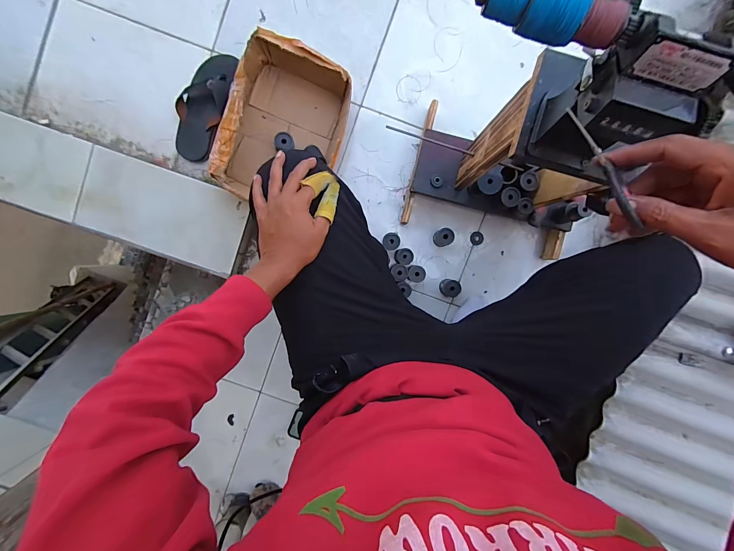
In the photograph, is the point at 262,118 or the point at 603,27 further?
the point at 262,118

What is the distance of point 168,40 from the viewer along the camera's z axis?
78.7cm

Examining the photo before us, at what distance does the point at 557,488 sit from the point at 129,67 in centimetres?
119.8

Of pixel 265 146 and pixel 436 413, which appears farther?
pixel 265 146

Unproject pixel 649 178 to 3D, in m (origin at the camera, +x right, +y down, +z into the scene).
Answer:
(0.253, -0.087, 0.278)

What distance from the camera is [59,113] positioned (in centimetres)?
81.5

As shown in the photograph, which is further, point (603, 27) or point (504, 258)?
point (504, 258)

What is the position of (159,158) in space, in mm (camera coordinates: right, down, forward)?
(-542, -305, 813)

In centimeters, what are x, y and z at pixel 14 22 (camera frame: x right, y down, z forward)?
(-89.6, -64.3, 79.2)

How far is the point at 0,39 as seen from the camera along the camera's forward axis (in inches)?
31.44

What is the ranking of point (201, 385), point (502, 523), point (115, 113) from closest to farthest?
1. point (502, 523)
2. point (201, 385)
3. point (115, 113)

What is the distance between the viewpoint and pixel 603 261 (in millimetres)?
525

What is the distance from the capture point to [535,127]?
42.6cm

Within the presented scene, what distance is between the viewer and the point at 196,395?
1.112 ft

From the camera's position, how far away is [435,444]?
31.7cm

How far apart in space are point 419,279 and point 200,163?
0.643 m

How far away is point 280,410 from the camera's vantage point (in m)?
0.853

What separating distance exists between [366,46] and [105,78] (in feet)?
2.240

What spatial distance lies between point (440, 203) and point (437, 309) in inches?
11.12

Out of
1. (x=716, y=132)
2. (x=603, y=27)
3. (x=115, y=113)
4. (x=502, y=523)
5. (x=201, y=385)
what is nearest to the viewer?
(x=502, y=523)

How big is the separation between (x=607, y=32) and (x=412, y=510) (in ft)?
1.369

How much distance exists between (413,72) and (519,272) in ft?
1.944

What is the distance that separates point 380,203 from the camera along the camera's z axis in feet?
2.682
